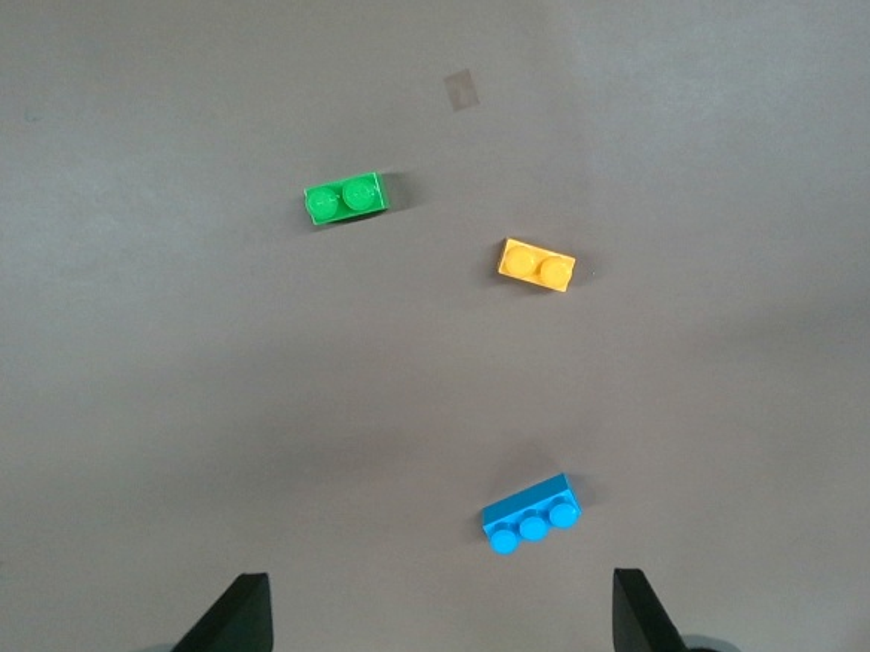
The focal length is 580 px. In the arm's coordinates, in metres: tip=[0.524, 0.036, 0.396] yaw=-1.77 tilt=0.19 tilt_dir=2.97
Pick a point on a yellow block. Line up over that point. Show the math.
Yellow block: at (531, 264)
Going straight down, the gripper lands at: (468, 313)
Offset right in the image ≈ 0.056 m
Offset up in the image ≈ 0.051 m
Image right, in the arm's axes = (cos(yaw), sin(yaw)) = (cos(-1.77), sin(-1.77)) = (-0.198, -0.980)
Image up, in the arm's axes = (-sin(yaw), cos(yaw)) = (0.980, -0.198)
Move = offset right × image right + offset up × image up = 0.056 × (-0.198, -0.980) + 0.051 × (0.980, -0.198) = (0.039, -0.065) m
Target = tip + move = (0.524, 0.036) + (0.039, -0.065) = (0.563, -0.029) m
Distance to move = √(0.039² + (-0.065)²) = 0.076 m
Already lined up (within 0.02 m)? 0.076 ≥ 0.02, so no
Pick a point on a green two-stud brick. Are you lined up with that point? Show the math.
Green two-stud brick: at (352, 197)
Going straight down, the gripper lands at: (468, 313)
Offset right in the image ≈ -0.091 m
Offset up in the image ≈ 0.109 m
Image right, in the arm's axes = (cos(yaw), sin(yaw)) = (cos(-1.77), sin(-1.77)) = (-0.198, -0.980)
Image up, in the arm's axes = (-sin(yaw), cos(yaw)) = (0.980, -0.198)
Move = offset right × image right + offset up × image up = -0.091 × (-0.198, -0.980) + 0.109 × (0.980, -0.198) = (0.125, 0.068) m
Target = tip + move = (0.524, 0.036) + (0.125, 0.068) = (0.649, 0.104) m
Distance to move = √(0.125² + 0.068²) = 0.142 m
Lined up (within 0.02 m)? 0.142 ≥ 0.02, so no
